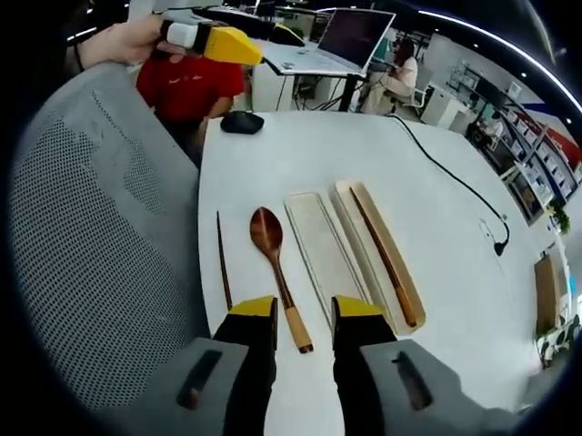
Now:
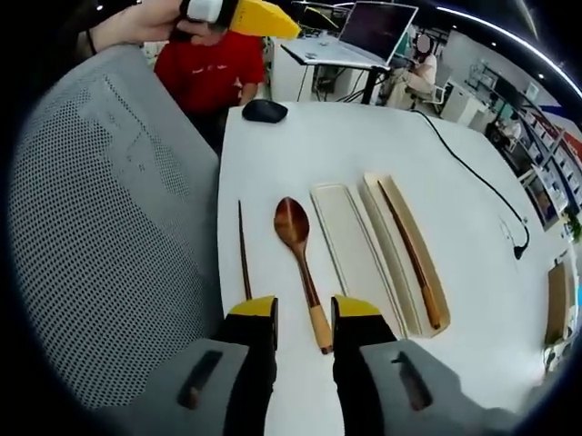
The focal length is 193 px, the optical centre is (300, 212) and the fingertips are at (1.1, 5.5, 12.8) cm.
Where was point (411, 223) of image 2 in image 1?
[382, 228]
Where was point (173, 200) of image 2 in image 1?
[154, 210]
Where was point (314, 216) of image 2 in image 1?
[287, 224]
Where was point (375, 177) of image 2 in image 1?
[347, 184]
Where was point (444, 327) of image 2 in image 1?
[420, 325]
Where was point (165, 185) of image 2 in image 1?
[147, 196]
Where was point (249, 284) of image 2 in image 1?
[229, 289]
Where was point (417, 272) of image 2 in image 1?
[391, 275]
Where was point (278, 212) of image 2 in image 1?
[253, 221]
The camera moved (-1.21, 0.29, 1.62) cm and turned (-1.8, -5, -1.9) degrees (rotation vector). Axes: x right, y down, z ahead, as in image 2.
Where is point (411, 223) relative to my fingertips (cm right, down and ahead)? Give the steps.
Same point in image 1: (382, 228)
Lens distortion: too large to triangulate
Depth by eye ≈ 22.8 cm
Right of the camera ≈ 14.9 cm
Down from the camera ≈ 1.5 cm
From the fingertips = (right, down, depth) − fingertips = (14.9, 1.5, 22.8) − (1.1, 5.5, 12.8) = (13.8, -4.0, 10.0) cm
Would closing now pinch that exact spot? no
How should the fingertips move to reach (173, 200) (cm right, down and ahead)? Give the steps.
Same point in image 1: (154, 210)
Lens distortion: too large to triangulate
Depth by eye ≈ 17.7 cm
Right of the camera ≈ -13.8 cm
Down from the camera ≈ -1.3 cm
From the fingertips = (right, down, depth) − fingertips = (-13.8, -1.3, 17.7) − (1.1, 5.5, 12.8) = (-14.9, -6.8, 4.9) cm
Would closing now pinch that exact spot? no
